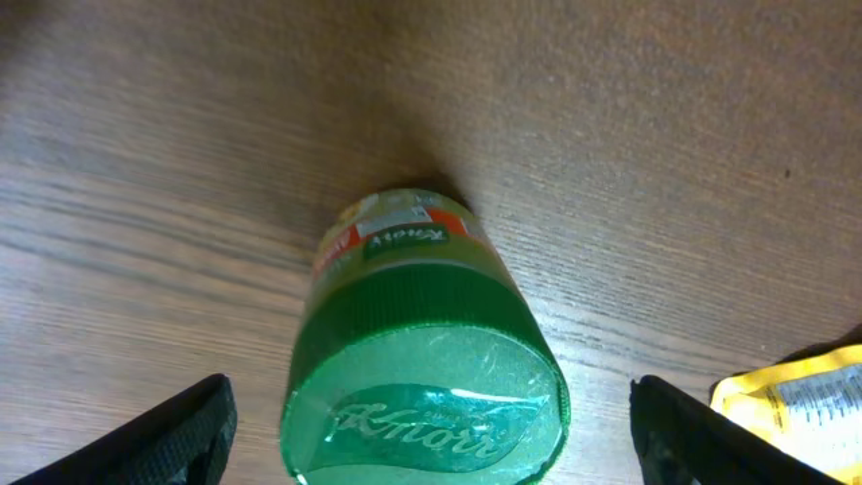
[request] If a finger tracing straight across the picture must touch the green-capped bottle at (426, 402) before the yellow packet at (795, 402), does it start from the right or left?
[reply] left
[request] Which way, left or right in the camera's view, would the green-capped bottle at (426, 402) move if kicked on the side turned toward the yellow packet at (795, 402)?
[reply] left
